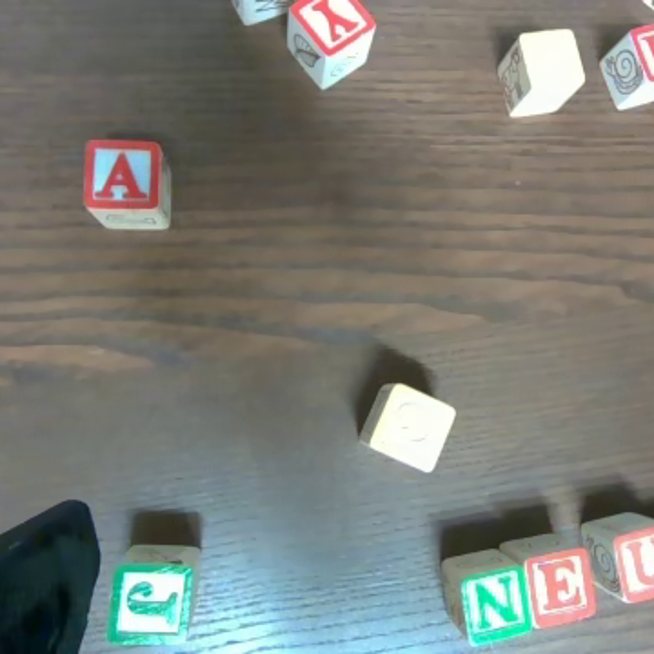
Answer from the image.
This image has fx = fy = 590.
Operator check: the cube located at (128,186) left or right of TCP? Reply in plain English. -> In this image, the cube located at (128,186) sits on the gripper's left.
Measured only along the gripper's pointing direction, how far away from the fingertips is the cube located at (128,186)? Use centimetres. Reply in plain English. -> The forward distance from the fingertips along the approach axis to the cube located at (128,186) is 17.1 cm.
